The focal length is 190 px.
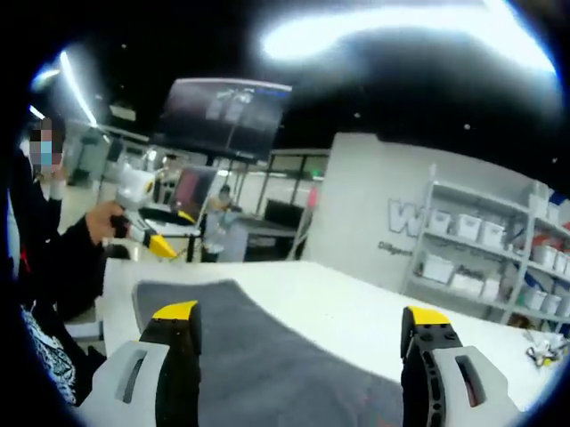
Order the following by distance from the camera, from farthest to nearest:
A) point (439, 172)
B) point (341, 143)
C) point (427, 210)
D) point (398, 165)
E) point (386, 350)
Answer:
point (341, 143) > point (398, 165) > point (439, 172) > point (427, 210) > point (386, 350)

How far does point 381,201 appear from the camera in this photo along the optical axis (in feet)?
8.55

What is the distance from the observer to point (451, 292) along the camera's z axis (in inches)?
58.52

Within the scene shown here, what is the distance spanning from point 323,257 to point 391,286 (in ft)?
3.75

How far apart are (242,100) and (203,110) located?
0.17 meters

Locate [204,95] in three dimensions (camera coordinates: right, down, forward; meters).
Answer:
(-0.394, -0.534, 0.594)

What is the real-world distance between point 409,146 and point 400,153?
0.20 meters

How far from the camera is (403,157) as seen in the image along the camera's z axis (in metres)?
2.47

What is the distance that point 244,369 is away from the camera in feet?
0.81

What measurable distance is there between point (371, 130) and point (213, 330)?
3145 mm

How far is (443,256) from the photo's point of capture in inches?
77.93

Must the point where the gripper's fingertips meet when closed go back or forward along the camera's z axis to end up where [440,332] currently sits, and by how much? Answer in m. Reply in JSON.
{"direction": "back", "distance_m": 0.064}

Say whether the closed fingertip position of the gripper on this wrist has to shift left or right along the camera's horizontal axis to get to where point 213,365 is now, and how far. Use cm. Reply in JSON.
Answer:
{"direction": "left", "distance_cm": 15.7}

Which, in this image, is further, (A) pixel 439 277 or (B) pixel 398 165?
(B) pixel 398 165

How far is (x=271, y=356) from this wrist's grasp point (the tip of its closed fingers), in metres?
0.28

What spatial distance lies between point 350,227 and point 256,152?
235.9cm

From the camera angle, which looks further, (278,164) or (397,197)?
(278,164)

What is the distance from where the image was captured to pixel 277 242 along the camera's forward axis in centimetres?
278.0

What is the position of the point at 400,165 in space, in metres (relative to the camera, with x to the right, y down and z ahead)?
(1.557, -0.869, 2.494)

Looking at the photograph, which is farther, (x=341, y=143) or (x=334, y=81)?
(x=341, y=143)

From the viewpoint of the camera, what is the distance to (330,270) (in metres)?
1.15

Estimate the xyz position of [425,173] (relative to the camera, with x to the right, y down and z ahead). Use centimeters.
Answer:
(186.3, -70.6, 225.9)

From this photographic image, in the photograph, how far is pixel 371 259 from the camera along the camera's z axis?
101.43 inches

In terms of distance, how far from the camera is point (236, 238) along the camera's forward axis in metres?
2.38

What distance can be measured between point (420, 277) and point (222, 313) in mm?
2207

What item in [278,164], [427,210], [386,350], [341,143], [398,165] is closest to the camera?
[386,350]

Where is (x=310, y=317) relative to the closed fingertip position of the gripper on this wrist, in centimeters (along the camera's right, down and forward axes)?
(2.6, 23.2, 39.3)
